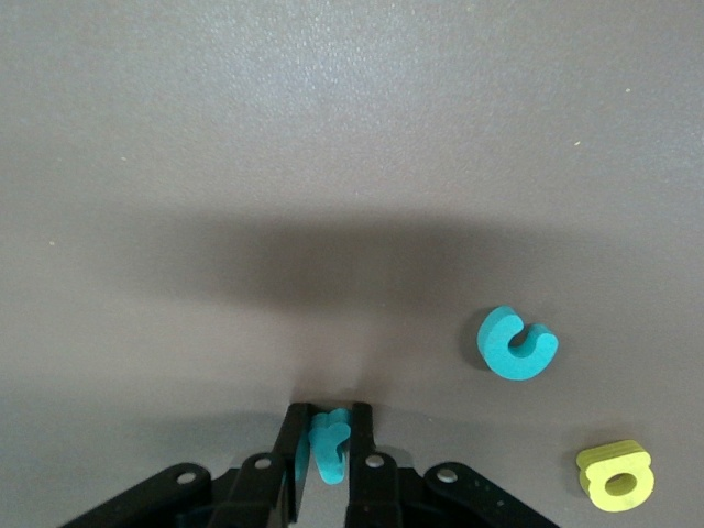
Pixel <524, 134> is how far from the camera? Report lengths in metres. I'd estimate 0.129 metres.
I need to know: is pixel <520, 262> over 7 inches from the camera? No
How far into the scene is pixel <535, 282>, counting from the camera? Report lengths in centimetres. About 14.2 centimetres.
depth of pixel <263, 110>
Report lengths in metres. 0.126 metres, roughly.
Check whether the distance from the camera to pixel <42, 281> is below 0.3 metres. Yes
